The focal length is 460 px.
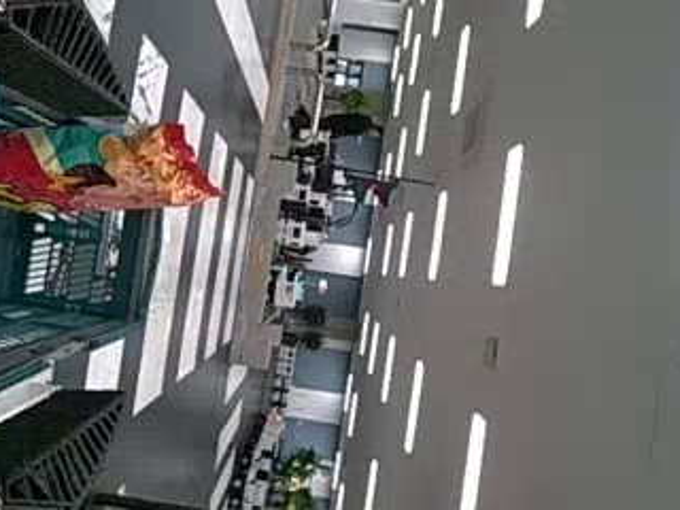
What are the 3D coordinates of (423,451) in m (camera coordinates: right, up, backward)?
(1.020, -2.420, -5.757)

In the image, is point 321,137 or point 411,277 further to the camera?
point 321,137

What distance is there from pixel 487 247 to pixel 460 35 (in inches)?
169.05

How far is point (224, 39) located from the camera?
12.586 feet

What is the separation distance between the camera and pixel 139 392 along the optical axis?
9.930 feet

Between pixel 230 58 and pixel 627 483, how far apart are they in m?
4.17

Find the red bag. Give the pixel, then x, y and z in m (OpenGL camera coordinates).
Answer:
[86,168], at (-0.188, 0.064, -0.326)

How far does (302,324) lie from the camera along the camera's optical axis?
608.62 inches

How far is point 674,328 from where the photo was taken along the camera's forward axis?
216.2 centimetres

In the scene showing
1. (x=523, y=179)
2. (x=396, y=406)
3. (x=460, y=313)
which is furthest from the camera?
(x=396, y=406)

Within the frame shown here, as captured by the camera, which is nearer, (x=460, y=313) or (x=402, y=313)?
(x=460, y=313)

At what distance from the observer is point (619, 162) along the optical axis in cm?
276.1

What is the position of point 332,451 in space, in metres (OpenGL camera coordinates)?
(-0.277, -6.660, -15.620)

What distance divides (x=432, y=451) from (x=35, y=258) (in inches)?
220.88

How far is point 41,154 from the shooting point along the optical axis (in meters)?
0.32

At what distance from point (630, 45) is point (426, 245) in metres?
4.75

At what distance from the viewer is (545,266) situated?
11.347 ft

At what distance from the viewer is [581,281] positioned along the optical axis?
296.2 cm
